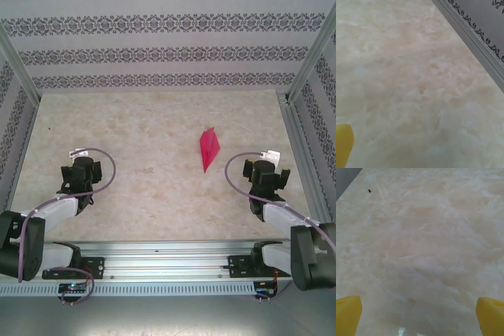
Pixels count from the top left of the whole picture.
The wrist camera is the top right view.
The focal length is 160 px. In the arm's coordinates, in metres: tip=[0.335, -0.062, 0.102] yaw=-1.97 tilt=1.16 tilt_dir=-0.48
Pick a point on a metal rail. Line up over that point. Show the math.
Metal rail: pixel (484, 53)
Going straight down, the gripper lands at: (414, 164)
Gap right in the picture ≈ 0.130 m
Gap up in the picture ≈ 0.203 m
Picture right, in the arm's axes = (cos(yaw), sin(yaw)) = (cos(-1.97), sin(-1.97)) = (-0.389, -0.921)
Picture up, in the arm's axes = (-sin(yaw), cos(yaw)) = (0.921, -0.389)
Move = gap right · picture right + gap up · picture up = 0.130 · (-0.389, -0.921) + 0.203 · (0.921, -0.389) = (0.136, -0.199) m
Goal = tip + move = (0.335, -0.062) + (0.136, -0.199) = (0.471, -0.261) m
Distance to move = √(0.136² + (-0.199)²) = 0.241 m
Lined up before the move (within 0.02 m)? 0.241 ≥ 0.02, so no
